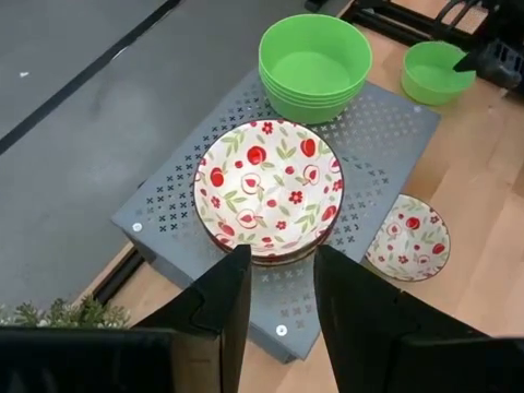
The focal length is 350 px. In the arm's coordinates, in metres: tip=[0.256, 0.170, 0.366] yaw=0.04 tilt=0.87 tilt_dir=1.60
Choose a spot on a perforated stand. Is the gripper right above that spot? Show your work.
Perforated stand: at (378, 134)
Spot straight below the gripper: (251, 367)
Error right in the picture: about 0.145 m
Error up in the picture: about 0.230 m
Picture right, in the arm's axes = (cos(yaw), sin(yaw)) = (cos(0.04), sin(0.04)) = (0.999, 0.040)
Picture up, in the arm's axes = (-sin(yaw), cos(yaw)) = (-0.040, 0.999)
Move = error right * picture right + error up * picture up = 0.145 * (0.999, 0.040) + 0.230 * (-0.040, 0.999) = (0.136, 0.236) m
Goal = tip + move = (0.256, 0.170) + (0.136, 0.236) = (0.392, 0.406) m
Distance to move = sqrt(0.136^2 + 0.236^2) = 0.272 m
Lined up (within 0.02 m)? 0.272 >= 0.02, so no
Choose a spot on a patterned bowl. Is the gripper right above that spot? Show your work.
Patterned bowl: at (269, 175)
Spot straight below the gripper: (251, 367)
Error right in the picture: about 0.014 m
Error up in the picture: about 0.147 m
Picture right, in the arm's axes = (cos(yaw), sin(yaw)) = (cos(0.04), sin(0.04)) = (0.999, 0.040)
Picture up, in the arm's axes = (-sin(yaw), cos(yaw)) = (-0.040, 0.999)
Move = error right * picture right + error up * picture up = 0.014 * (0.999, 0.040) + 0.147 * (-0.040, 0.999) = (0.008, 0.147) m
Goal = tip + move = (0.256, 0.170) + (0.008, 0.147) = (0.264, 0.317) m
Distance to move = sqrt(0.008^2 + 0.147^2) = 0.147 m
Lined up (within 0.02 m)? 0.147 >= 0.02, so no
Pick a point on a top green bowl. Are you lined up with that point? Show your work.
Top green bowl: at (314, 54)
Spot straight below the gripper: (251, 367)
Error right in the picture: about 0.077 m
Error up in the picture: about 0.331 m
Picture right, in the arm's axes = (cos(yaw), sin(yaw)) = (cos(0.04), sin(0.04)) = (0.999, 0.040)
Picture up, in the arm's axes = (-sin(yaw), cos(yaw)) = (-0.040, 0.999)
Move = error right * picture right + error up * picture up = 0.077 * (0.999, 0.040) + 0.331 * (-0.040, 0.999) = (0.064, 0.334) m
Goal = tip + move = (0.256, 0.170) + (0.064, 0.334) = (0.320, 0.504) m
Distance to move = sqrt(0.064^2 + 0.334^2) = 0.340 m
Lined up (within 0.02 m)? 0.340 >= 0.02, so no
